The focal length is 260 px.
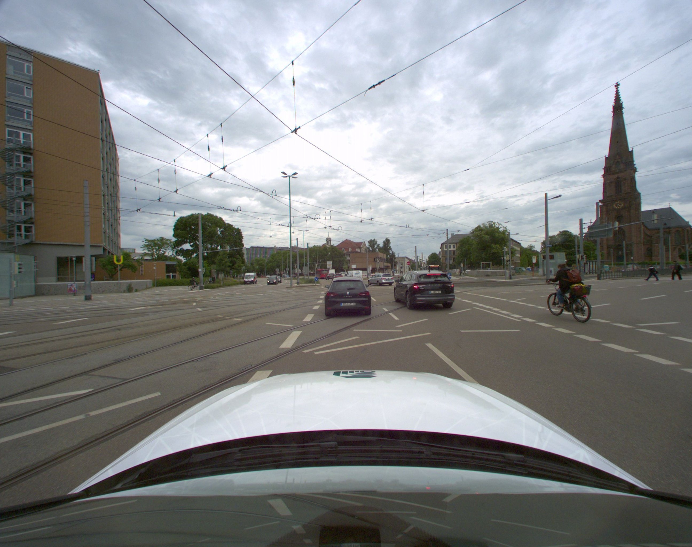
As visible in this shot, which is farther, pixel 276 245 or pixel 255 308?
pixel 276 245

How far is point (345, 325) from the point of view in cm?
779

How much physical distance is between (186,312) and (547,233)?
31.6m

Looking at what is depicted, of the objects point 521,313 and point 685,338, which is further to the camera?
point 521,313

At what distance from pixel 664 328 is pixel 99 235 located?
216 ft

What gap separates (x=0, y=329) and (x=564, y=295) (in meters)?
17.6

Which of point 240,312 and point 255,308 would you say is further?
point 255,308

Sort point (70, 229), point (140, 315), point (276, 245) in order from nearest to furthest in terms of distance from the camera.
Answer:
point (140, 315), point (276, 245), point (70, 229)

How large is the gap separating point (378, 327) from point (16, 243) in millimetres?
62479

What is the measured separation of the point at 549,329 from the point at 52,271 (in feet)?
213

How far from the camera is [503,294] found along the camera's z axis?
15657 mm

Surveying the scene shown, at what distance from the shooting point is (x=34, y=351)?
5720mm

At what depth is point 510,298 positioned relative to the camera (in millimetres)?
13452

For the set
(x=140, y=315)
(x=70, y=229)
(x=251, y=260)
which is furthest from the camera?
(x=251, y=260)

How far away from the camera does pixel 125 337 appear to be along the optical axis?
6.88 metres

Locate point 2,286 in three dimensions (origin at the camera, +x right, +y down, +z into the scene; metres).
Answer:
(-31.67, 1.26, 23.54)

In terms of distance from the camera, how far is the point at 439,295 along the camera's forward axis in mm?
9830

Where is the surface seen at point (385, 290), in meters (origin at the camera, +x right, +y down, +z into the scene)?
(3.00, 1.57, 22.23)

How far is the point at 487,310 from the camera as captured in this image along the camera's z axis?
31.8 feet

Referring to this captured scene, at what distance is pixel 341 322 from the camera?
27.1ft

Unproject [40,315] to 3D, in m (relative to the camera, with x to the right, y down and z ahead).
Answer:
(-13.98, 1.93, 11.67)

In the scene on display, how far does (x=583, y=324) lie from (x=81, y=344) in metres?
12.8

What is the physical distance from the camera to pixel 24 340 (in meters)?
6.89
